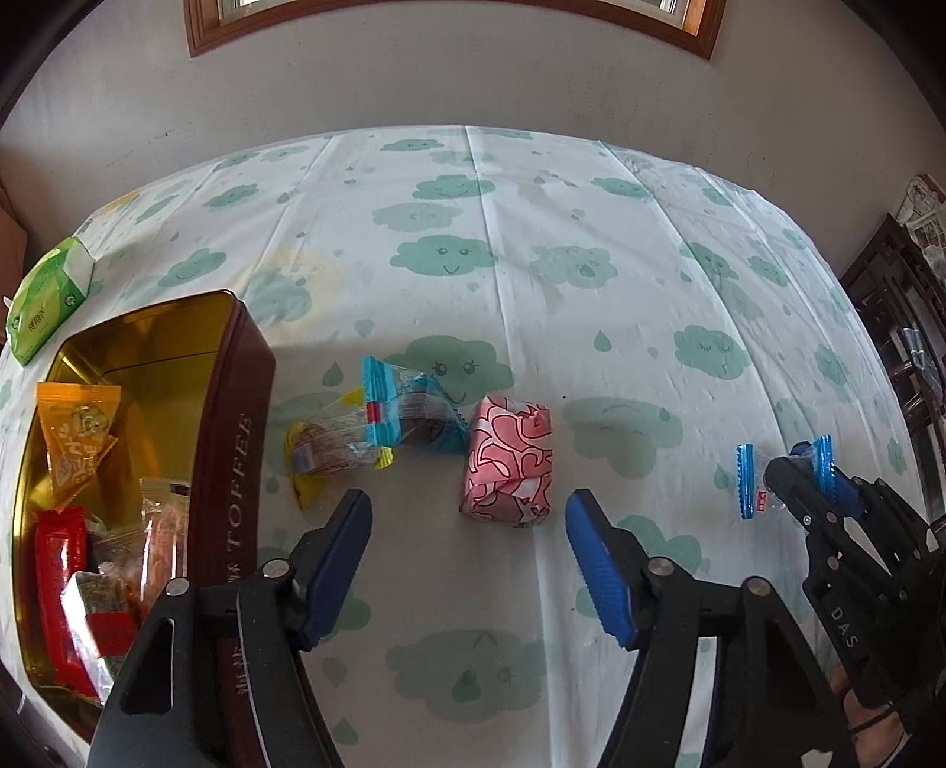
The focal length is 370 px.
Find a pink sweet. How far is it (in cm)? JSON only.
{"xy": [507, 481], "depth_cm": 13.4}
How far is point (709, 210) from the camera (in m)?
0.319
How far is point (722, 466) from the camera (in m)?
0.168
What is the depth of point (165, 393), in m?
0.166
